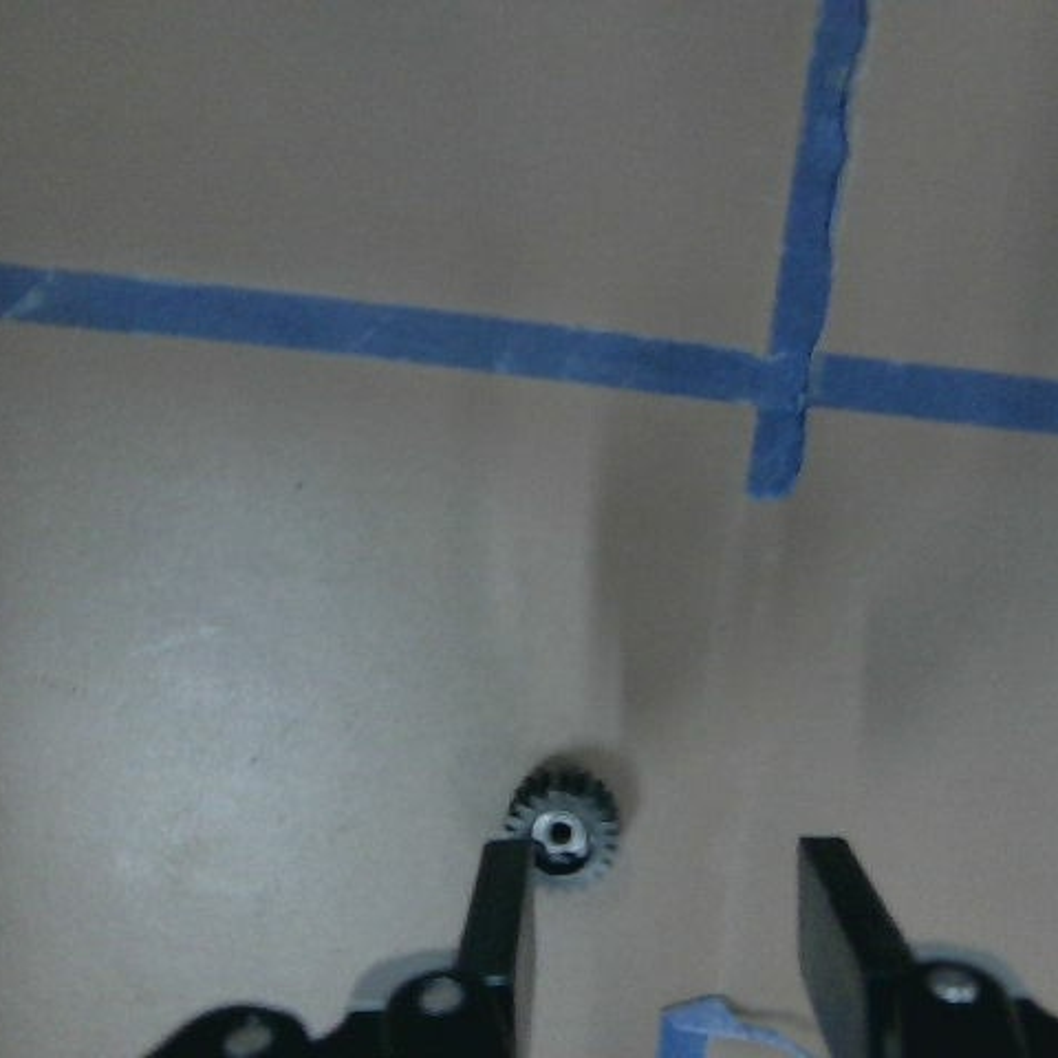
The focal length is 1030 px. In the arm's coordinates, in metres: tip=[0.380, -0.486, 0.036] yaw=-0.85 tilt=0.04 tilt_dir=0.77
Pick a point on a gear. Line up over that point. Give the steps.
Gear: at (563, 810)
Spot straight below the gripper: (650, 809)
Offset right in the image ≈ -0.016 m
Offset up in the image ≈ 0.002 m
Image right, in the arm's axes = (cos(yaw), sin(yaw)) = (cos(-0.85), sin(-0.85)) = (0.660, -0.751)
Image up, in the arm's axes = (-sin(yaw), cos(yaw)) = (0.751, 0.660)
Move = offset right × image right + offset up × image up = -0.016 × (0.660, -0.751) + 0.002 × (0.751, 0.660) = (-0.009, 0.013) m
Goal = tip + move = (0.380, -0.486) + (-0.009, 0.013) = (0.371, -0.473) m
Distance to move = √((-0.009)² + 0.013²) = 0.016 m
Already lined up (within 0.02 m)? 0.016 < 0.02, so yes
